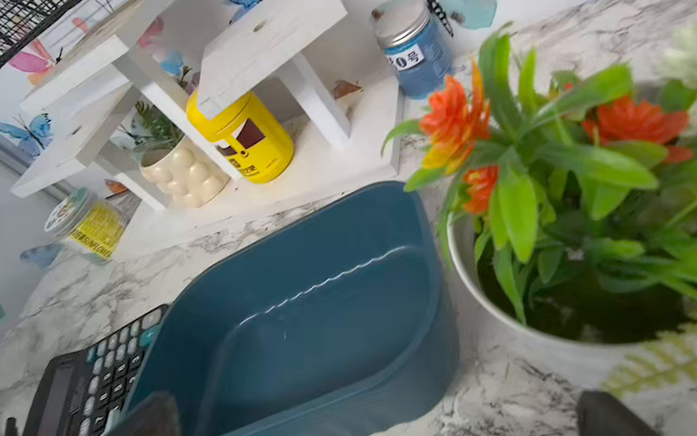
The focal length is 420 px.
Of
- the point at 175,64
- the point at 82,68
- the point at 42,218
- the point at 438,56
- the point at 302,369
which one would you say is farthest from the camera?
the point at 42,218

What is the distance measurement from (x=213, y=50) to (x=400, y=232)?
0.270 meters

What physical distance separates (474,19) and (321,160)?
23.1 cm

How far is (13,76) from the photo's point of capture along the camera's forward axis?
68.3cm

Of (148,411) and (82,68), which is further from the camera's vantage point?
(82,68)

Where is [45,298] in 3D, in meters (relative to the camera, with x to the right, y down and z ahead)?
(-0.492, 0.118, 0.719)

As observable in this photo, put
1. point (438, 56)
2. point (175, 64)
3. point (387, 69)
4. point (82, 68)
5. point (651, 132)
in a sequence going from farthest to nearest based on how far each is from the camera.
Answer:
point (175, 64)
point (387, 69)
point (438, 56)
point (82, 68)
point (651, 132)

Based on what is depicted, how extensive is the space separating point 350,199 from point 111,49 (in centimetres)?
24.5

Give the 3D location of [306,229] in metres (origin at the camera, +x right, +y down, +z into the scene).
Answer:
(-0.035, 0.007, 0.367)

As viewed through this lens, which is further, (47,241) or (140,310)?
(47,241)

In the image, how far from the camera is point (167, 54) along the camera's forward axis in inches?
23.08

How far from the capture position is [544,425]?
0.798 feet

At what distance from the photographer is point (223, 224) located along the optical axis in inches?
21.16

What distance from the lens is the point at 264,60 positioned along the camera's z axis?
1.153ft

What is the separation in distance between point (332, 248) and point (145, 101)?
36.1cm

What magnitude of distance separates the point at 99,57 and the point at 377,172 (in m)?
0.275

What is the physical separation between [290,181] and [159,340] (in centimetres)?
20.9

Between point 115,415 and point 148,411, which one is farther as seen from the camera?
point 115,415

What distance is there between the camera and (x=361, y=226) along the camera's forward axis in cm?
36.0

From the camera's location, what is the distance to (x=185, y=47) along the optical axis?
0.571m

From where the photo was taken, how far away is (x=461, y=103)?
131mm

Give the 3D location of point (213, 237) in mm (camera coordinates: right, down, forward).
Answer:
(-171, 21, 548)

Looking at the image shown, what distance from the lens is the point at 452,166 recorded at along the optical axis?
13.7cm
